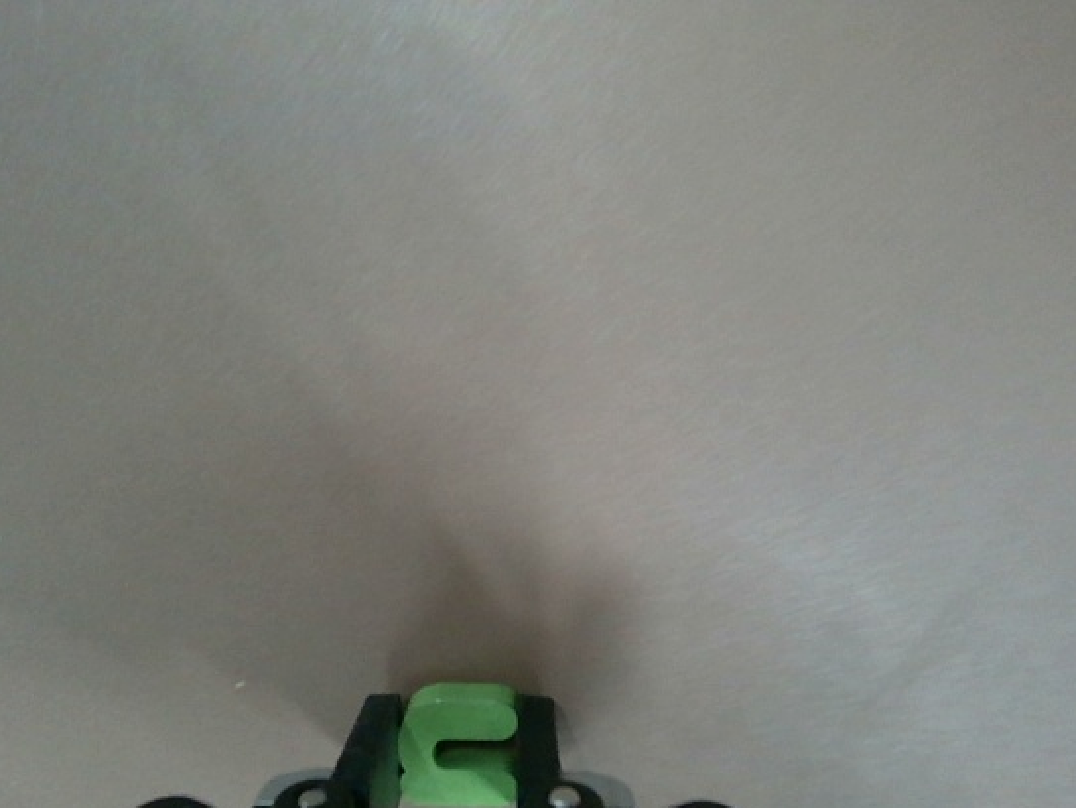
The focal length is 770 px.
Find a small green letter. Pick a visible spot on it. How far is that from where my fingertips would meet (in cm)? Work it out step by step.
Where the fingertips would meet: pixel (456, 770), depth ≈ 16.4 cm
Small green letter: pixel (458, 749), depth ≈ 15.4 cm
Forward = object depth - fingertip depth = 15.4 - 16.4 = -1.0 cm
Right of the fingertips ≈ 0.1 cm
Down from the fingertips ≈ -0.8 cm
Distance = √(forward² + right² + down²) = √((-1.0)² + 0.1² + (-0.8)²) = 1.3 cm
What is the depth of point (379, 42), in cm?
14.0
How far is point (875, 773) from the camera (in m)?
0.158
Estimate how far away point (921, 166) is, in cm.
13.9
